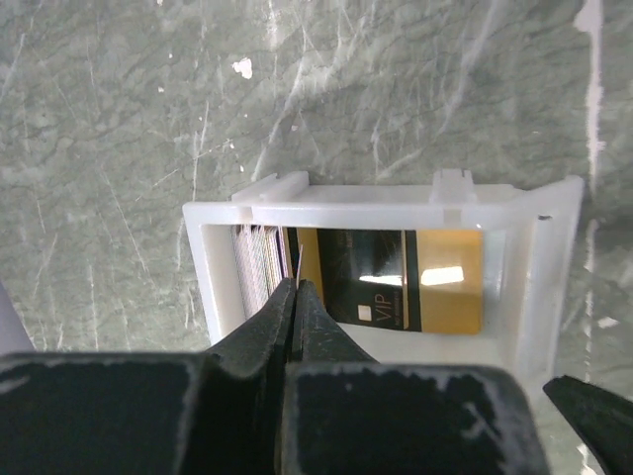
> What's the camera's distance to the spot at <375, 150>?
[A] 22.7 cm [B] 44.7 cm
[A]
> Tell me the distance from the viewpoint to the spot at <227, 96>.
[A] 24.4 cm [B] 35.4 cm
[A]
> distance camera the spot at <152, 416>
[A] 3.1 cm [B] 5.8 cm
[A]
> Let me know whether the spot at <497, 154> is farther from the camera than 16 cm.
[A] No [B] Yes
[B]
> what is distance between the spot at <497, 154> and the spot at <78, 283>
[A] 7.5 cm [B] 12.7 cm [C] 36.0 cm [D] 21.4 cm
[C]
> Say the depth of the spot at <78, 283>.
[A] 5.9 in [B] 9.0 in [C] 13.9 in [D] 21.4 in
[C]
